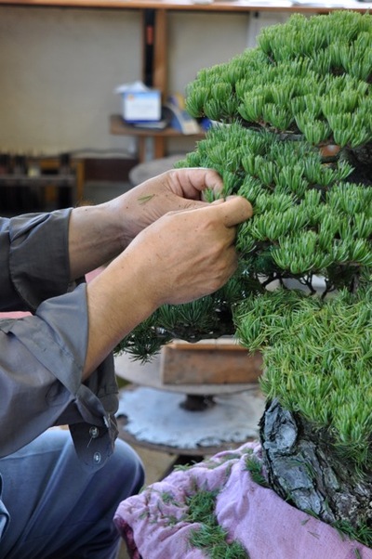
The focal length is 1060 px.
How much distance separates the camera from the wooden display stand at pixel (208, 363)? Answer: Roughly 2.3 meters
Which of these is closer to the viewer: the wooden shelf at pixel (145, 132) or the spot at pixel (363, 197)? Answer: The spot at pixel (363, 197)
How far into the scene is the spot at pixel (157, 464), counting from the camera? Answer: Roughly 2.6 meters
